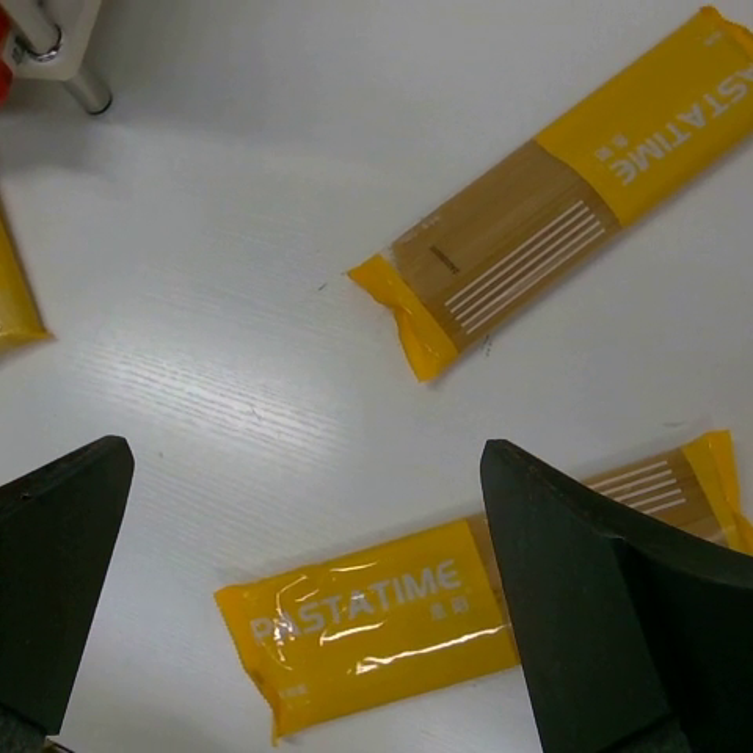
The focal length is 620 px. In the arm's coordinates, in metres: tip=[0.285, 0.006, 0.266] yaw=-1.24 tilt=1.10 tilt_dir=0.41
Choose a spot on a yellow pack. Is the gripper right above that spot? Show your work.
Yellow pack: at (538, 215)
Spot straight below the gripper: (385, 490)
Gap right in the image ≈ 0.104 m
Gap up in the image ≈ 0.170 m
Image right, in the arm's axes = (cos(yaw), sin(yaw)) = (cos(-1.24), sin(-1.24)) = (0.325, -0.946)
Image up, in the arm's axes = (-sin(yaw), cos(yaw)) = (0.946, 0.325)
Move = gap right × image right + gap up × image up = 0.104 × (0.325, -0.946) + 0.170 × (0.946, 0.325) = (0.195, -0.043) m
Goal = tip + move = (0.285, 0.006) + (0.195, -0.043) = (0.480, -0.037) m
Length of the move = √(0.195² + (-0.043)²) = 0.200 m
Lined up (within 0.02 m)? 0.200 ≥ 0.02, so no
